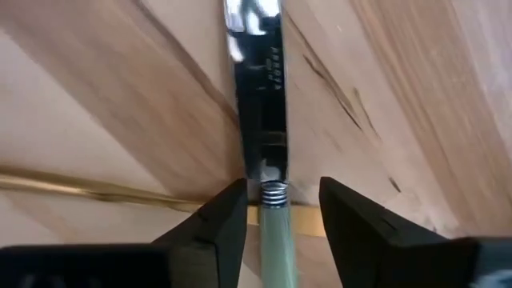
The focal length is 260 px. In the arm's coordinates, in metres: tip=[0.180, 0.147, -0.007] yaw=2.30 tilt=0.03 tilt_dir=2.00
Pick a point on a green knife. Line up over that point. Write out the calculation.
Green knife: at (272, 233)
Spot straight below the gripper: (286, 188)
Offset right in the image: about -0.005 m
Offset up in the image: about -0.021 m
Image right, in the arm's axes = (cos(yaw), sin(yaw)) = (cos(2.30), sin(2.30)) = (-0.666, 0.746)
Image up, in the arm's axes = (-sin(yaw), cos(yaw)) = (-0.746, -0.666)
Move = offset right * image right + offset up * image up = -0.005 * (-0.666, 0.746) + (-0.021) * (-0.746, -0.666) = (0.019, 0.010) m
Goal = tip + move = (0.180, 0.147) + (0.019, 0.010) = (0.199, 0.157) m
Length of the move = sqrt(0.019^2 + 0.010^2) = 0.021 m
Lined up to begin with (within 0.02 m)? 0.021 >= 0.02, so no
